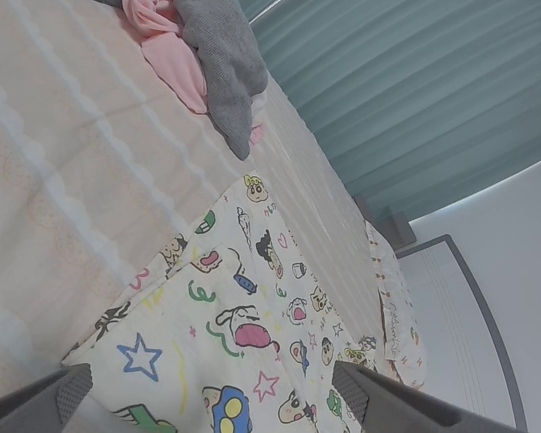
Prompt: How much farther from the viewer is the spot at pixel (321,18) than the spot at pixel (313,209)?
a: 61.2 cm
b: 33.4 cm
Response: a

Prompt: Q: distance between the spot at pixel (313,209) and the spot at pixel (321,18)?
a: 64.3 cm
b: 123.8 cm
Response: b

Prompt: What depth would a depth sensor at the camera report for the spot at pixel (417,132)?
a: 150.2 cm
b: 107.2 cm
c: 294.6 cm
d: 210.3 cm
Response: a

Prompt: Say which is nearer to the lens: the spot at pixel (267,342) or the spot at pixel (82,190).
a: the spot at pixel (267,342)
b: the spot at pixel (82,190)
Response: b

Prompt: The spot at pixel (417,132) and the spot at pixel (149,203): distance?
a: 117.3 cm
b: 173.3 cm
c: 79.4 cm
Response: b

